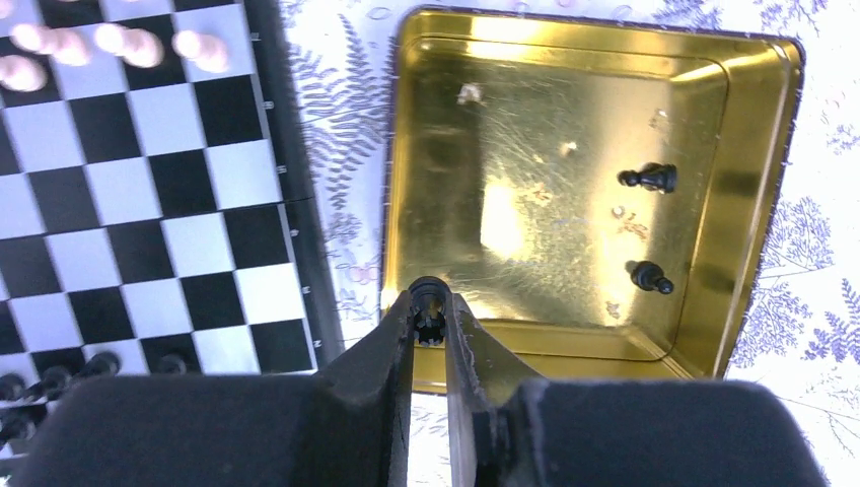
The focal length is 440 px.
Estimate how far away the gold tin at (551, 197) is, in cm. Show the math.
Actual size ≈ 17.6 cm
Edges: (390, 184), (768, 215)
Size in pixels = √((768 − 390)² + (215 − 184)²) = 379 px
Distance from the camera = focal length × actual size / size in pixels = 440 × 17.6 / 379 = 20.4 cm
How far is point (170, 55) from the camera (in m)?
0.209
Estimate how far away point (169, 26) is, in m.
0.207
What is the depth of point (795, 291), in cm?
25.5
